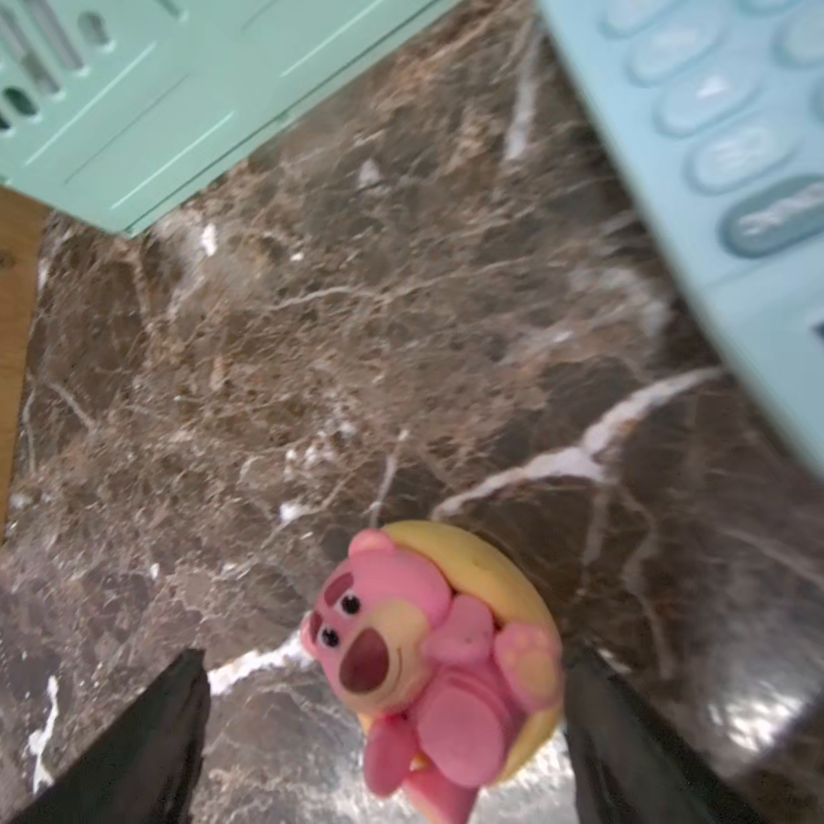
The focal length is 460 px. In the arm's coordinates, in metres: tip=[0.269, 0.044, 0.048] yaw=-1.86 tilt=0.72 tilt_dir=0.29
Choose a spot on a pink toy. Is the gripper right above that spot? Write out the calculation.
Pink toy: at (426, 667)
Going straight down, the gripper lands at: (385, 677)
Gap right in the picture ≈ 0.008 m
Gap up in the picture ≈ 0.002 m
Picture right, in the arm's axes = (cos(yaw), sin(yaw)) = (cos(-1.86), sin(-1.86)) = (-0.285, -0.958)
Picture up, in the arm's axes = (-sin(yaw), cos(yaw)) = (0.958, -0.285)
Move = gap right * picture right + gap up * picture up = 0.008 * (-0.285, -0.958) + 0.002 * (0.958, -0.285) = (0.000, -0.008) m
New position = tip + move = (0.269, 0.044) + (0.000, -0.008) = (0.269, 0.036) m
Distance to move = sqrt(0.000^2 + (-0.008)^2) = 0.008 m
Lined up (within 0.02 m)? 0.008 < 0.02, so yes
